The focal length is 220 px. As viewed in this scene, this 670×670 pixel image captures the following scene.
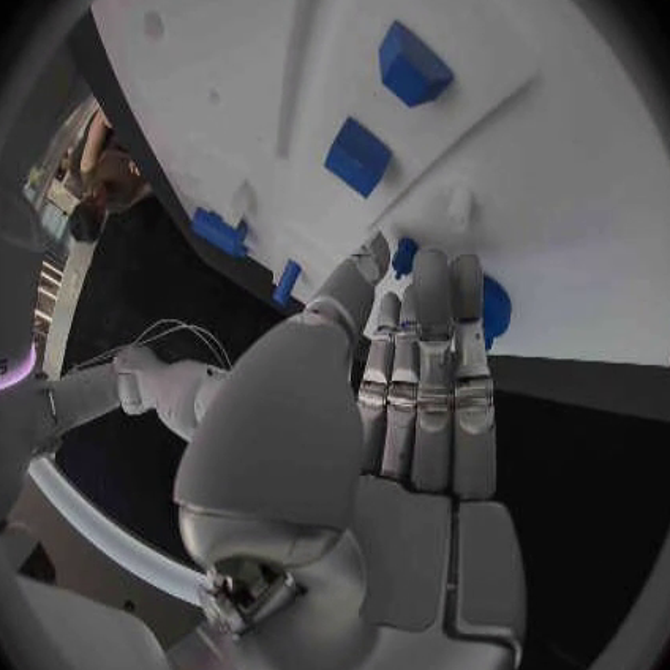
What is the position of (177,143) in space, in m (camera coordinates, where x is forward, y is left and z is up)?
(0.118, 0.121, 0.121)

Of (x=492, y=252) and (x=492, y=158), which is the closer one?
(x=492, y=158)

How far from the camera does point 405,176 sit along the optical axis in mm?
87

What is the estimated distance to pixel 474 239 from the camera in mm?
102

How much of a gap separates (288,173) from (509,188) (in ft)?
0.402

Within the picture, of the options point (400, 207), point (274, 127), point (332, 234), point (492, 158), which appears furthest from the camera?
point (332, 234)

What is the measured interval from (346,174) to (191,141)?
134 millimetres

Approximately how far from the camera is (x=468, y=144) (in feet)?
0.211

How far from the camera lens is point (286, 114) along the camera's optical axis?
0.083 meters

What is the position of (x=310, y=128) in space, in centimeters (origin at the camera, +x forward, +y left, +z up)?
(8.9, 1.2, 8.1)

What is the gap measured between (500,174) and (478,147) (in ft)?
0.044

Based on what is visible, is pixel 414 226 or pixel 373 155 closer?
pixel 373 155

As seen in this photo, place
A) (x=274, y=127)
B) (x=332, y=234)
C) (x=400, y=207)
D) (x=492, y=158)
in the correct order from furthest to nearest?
(x=332, y=234)
(x=400, y=207)
(x=274, y=127)
(x=492, y=158)

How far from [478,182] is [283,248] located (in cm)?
17.5

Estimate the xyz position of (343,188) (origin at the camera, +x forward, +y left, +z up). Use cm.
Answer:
(11.4, -0.5, 6.7)

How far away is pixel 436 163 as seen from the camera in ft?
0.261

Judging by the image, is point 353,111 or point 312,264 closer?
point 353,111

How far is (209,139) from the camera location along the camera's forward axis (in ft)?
0.373

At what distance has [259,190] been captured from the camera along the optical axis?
153 mm

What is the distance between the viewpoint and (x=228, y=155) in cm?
12.5

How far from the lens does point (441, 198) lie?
93 millimetres

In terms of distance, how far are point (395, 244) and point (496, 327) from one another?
8.7cm

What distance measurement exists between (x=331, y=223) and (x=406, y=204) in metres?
0.061
